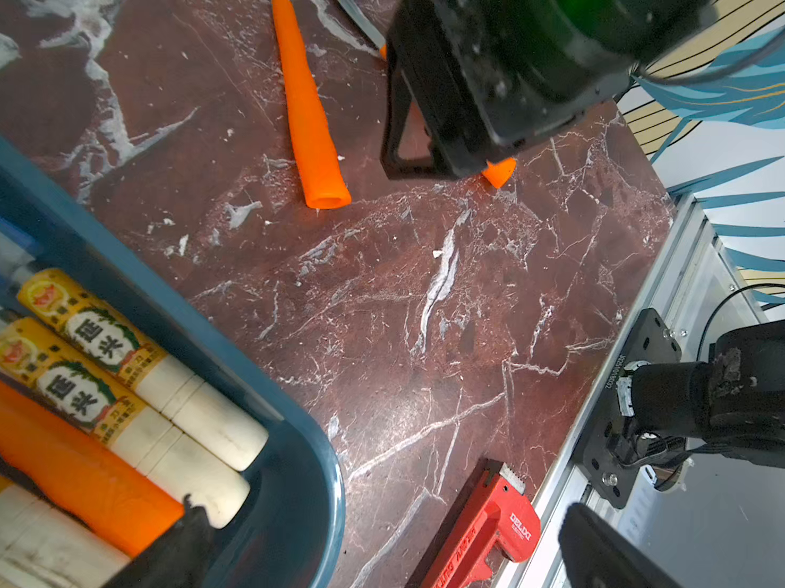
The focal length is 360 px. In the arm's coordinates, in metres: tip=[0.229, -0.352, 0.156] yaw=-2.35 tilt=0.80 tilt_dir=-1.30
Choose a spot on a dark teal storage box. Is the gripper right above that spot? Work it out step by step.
Dark teal storage box: at (279, 545)
Where the gripper would land: (311, 469)
Gap right in the image ≈ -0.007 m
Gap up in the image ≈ -0.036 m
Image right, in the arm's axes = (cos(yaw), sin(yaw)) = (cos(-2.35), sin(-2.35)) = (-0.703, -0.711)
Image up, in the arm's axes = (-sin(yaw), cos(yaw)) = (0.711, -0.703)
Move = gap right · image right + gap up · image up = -0.007 · (-0.703, -0.711) + (-0.036) · (0.711, -0.703) = (-0.021, 0.030) m
Target = tip + move = (0.229, -0.352) + (-0.021, 0.030) = (0.208, -0.322) m
Distance to move = √((-0.021)² + 0.030²) = 0.037 m
Lined up (within 0.02 m)? 0.037 ≥ 0.02, so no
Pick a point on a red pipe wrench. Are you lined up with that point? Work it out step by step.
Red pipe wrench: at (499, 520)
Where the gripper would land: (311, 469)
Gap right in the image ≈ 0.150 m
Gap up in the image ≈ -0.052 m
Image right, in the arm's axes = (cos(yaw), sin(yaw)) = (cos(-2.35), sin(-2.35)) = (-0.703, -0.711)
Image up, in the arm's axes = (-sin(yaw), cos(yaw)) = (0.711, -0.703)
Move = gap right · image right + gap up · image up = 0.150 · (-0.703, -0.711) + (-0.052) · (0.711, -0.703) = (-0.142, -0.070) m
Target = tip + move = (0.229, -0.352) + (-0.142, -0.070) = (0.087, -0.422) m
Distance to move = √((-0.142)² + (-0.070)²) = 0.158 m
Lined up (within 0.02 m)? 0.158 ≥ 0.02, so no
